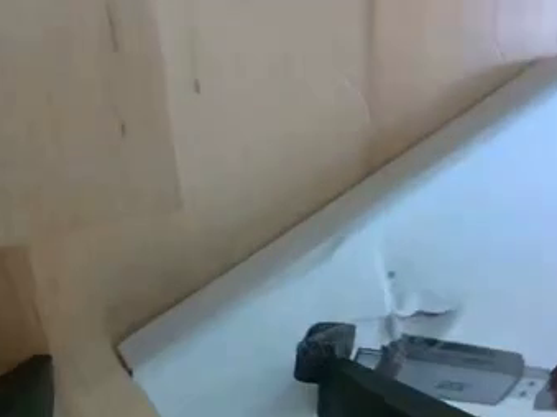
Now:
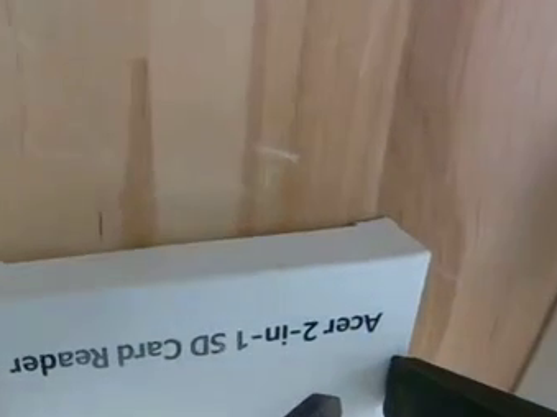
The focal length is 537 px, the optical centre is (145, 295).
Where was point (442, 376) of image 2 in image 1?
on the gripper
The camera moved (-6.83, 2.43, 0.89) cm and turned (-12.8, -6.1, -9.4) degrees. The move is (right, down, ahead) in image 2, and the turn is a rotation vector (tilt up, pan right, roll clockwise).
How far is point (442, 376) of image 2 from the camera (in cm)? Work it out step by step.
Match in image 1: it moves with the camera, so can't triangulate
Depth: about 9.4 cm
